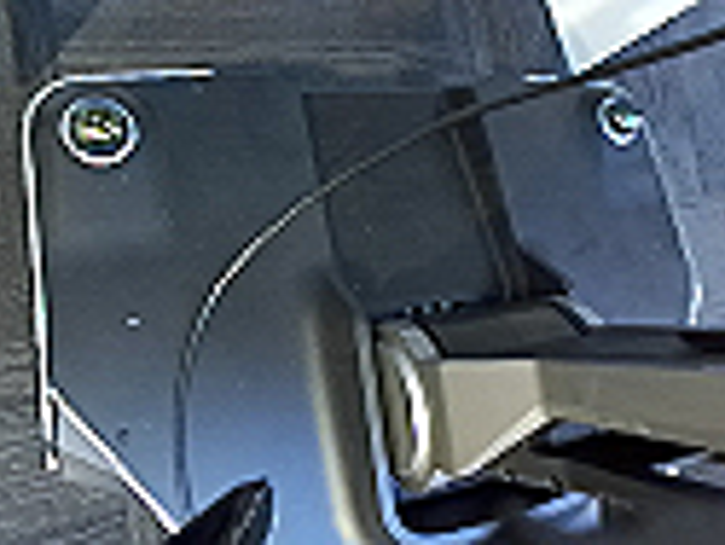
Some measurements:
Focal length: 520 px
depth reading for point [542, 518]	0.429 metres.
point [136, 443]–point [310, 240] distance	0.203 metres.
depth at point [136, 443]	0.350 metres.
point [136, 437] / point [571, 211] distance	0.458 metres.
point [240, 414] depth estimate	0.379 metres.
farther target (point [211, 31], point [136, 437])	Point [211, 31].
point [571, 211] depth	0.550 metres.
